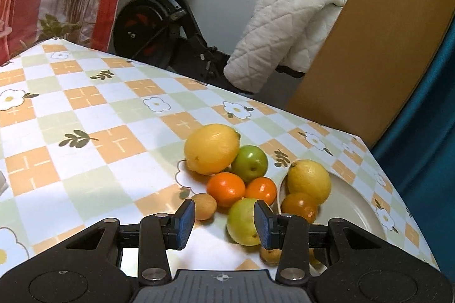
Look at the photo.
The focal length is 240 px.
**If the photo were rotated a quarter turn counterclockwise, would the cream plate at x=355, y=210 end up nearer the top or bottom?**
top

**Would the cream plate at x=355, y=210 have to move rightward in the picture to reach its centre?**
no

